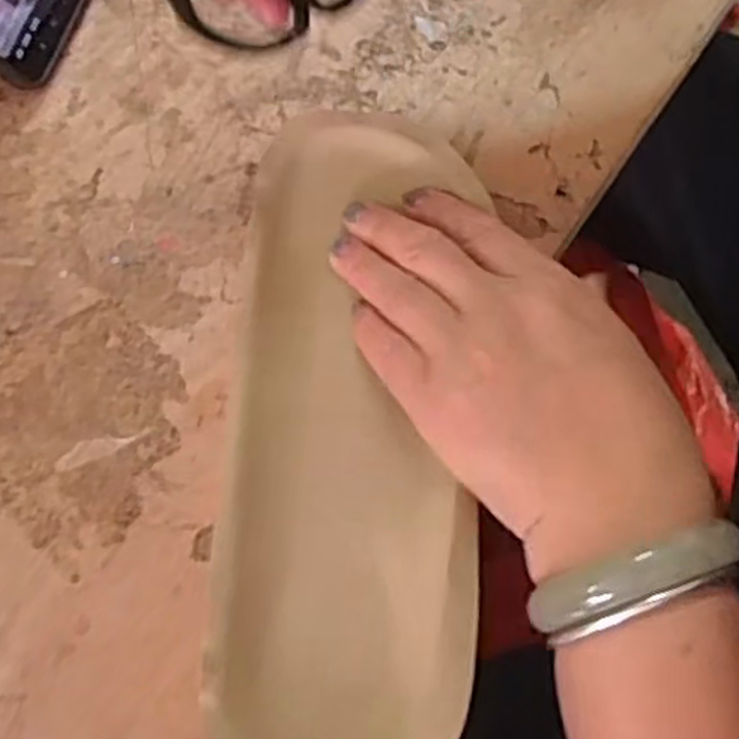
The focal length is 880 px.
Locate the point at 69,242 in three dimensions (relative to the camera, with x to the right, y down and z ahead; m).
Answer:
(-0.130, -0.059, 0.403)

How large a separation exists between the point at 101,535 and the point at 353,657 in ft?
0.38

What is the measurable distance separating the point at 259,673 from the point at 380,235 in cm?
15.3

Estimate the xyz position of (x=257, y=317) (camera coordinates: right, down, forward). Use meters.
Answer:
(-0.042, -0.022, 0.349)

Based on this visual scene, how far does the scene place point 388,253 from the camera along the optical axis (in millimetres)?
333

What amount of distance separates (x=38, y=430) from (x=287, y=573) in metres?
0.13

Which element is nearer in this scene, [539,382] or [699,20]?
[539,382]

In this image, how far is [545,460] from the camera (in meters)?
0.28

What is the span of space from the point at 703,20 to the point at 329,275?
225 millimetres

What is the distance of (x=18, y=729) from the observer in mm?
337

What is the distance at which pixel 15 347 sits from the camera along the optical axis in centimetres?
39.0

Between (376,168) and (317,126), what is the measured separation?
3.2 centimetres

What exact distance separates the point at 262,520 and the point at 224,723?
0.192 ft

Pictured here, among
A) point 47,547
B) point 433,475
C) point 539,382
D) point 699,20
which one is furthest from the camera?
point 699,20

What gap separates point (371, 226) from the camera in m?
0.35

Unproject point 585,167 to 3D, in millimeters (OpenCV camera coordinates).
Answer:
(97, -91, 378)

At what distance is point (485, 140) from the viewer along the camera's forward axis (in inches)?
15.41

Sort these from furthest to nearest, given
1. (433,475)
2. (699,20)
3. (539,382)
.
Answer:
(699,20) → (433,475) → (539,382)

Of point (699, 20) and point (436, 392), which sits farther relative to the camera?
point (699, 20)

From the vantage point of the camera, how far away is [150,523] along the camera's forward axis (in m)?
0.35

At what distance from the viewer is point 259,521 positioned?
12.36 inches

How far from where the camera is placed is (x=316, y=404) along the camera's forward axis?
12.95 inches

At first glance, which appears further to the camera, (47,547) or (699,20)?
(699,20)
